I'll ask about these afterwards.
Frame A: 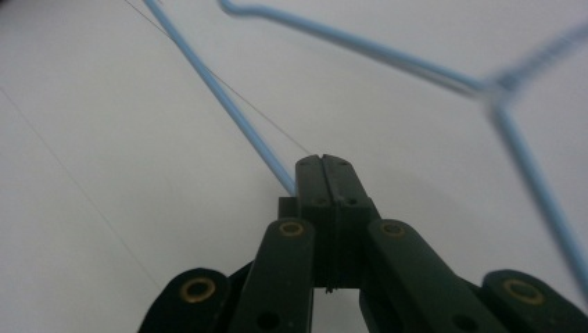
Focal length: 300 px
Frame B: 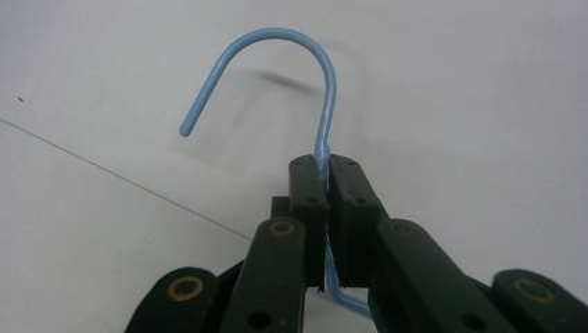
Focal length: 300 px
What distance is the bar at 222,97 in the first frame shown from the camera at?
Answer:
162 millimetres.
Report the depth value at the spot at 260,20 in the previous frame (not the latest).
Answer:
175 millimetres.
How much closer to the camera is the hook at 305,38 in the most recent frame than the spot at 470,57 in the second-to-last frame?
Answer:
30 millimetres.
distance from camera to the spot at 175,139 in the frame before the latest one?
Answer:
158 millimetres.
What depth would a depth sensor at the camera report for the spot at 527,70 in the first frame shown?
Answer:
148 millimetres.
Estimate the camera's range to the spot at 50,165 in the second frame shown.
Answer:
149 millimetres.
